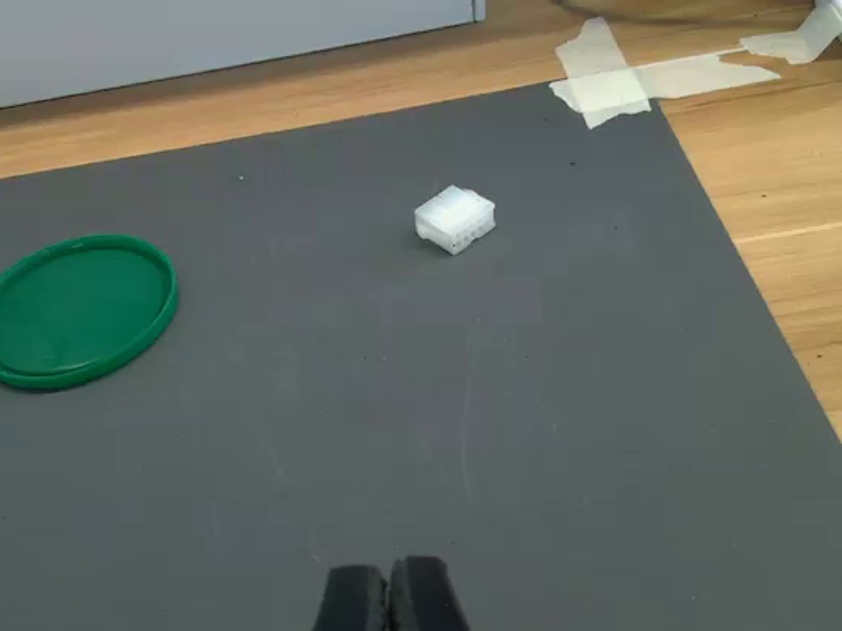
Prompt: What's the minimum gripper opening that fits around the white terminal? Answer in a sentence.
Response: My estimate is 3.0 cm.

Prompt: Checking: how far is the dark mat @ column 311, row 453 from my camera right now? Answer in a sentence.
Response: Its depth is about 33.1 cm.

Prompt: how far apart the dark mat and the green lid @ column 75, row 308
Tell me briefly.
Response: Somewhere around 14.0 cm.

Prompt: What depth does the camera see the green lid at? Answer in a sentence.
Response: I'd estimate 40.7 cm.

